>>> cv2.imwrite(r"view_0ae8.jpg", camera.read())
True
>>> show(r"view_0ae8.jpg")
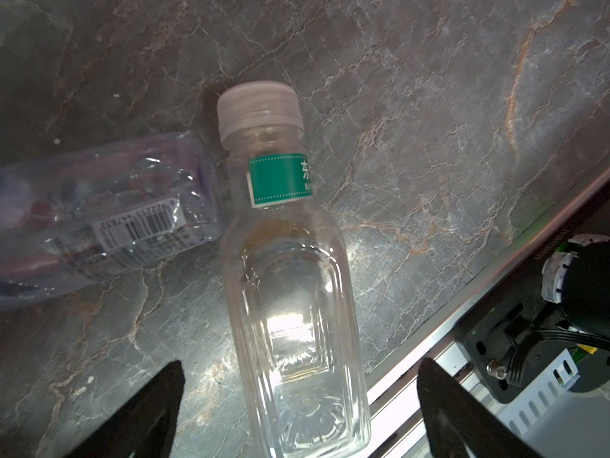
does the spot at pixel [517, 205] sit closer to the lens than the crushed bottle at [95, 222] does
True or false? false
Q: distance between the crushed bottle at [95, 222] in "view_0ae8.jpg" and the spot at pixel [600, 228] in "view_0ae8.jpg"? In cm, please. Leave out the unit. 32.5
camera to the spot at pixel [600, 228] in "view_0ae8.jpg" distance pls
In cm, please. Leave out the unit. 20.3
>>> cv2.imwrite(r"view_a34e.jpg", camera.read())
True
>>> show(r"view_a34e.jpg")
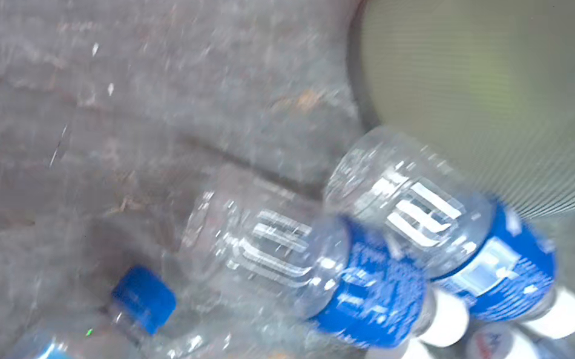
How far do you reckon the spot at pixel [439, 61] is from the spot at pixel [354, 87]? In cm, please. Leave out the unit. 7.0
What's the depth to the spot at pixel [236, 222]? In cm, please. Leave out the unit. 20.1
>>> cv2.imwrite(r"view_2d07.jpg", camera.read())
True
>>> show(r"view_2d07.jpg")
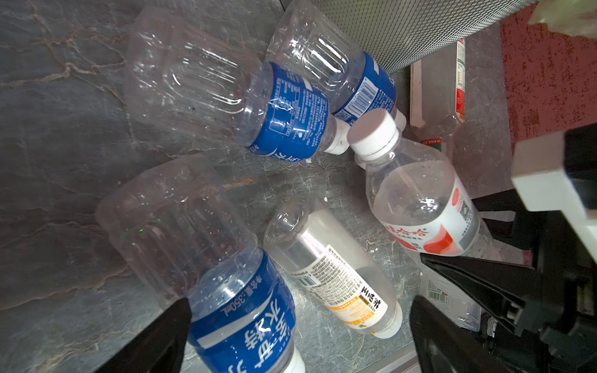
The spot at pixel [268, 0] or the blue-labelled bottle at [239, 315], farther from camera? spot at pixel [268, 0]
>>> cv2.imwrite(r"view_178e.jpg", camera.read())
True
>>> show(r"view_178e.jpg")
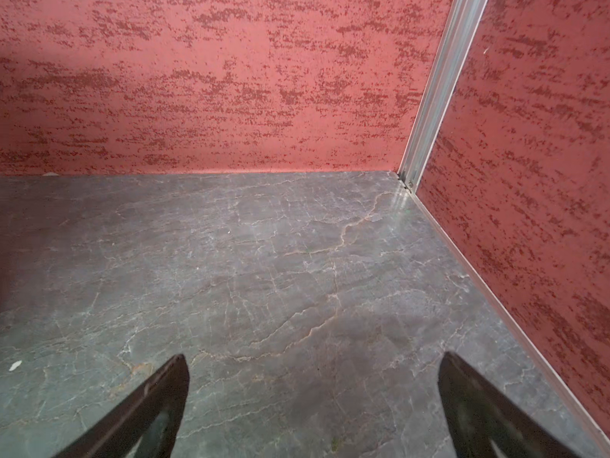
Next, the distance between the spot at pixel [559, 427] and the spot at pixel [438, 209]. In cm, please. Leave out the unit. 32.0
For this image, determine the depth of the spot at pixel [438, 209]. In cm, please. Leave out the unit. 46.5
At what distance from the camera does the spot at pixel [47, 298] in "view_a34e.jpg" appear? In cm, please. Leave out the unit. 20.3
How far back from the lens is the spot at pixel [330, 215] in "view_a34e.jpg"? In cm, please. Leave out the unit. 23.4
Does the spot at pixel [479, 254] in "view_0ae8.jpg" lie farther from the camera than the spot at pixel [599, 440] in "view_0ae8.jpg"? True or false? false
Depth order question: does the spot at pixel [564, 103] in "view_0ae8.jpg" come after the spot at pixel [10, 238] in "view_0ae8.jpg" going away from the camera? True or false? true
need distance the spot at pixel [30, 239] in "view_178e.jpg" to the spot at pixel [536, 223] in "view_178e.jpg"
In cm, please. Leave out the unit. 59.2
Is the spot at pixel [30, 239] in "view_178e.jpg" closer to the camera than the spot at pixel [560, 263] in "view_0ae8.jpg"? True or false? false
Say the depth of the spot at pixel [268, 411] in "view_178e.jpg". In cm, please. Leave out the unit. 20.1
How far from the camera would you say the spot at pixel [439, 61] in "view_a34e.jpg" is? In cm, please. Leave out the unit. 27.3
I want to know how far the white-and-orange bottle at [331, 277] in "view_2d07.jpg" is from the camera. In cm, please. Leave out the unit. 16.6
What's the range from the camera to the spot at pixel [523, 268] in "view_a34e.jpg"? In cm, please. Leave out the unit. 27.1
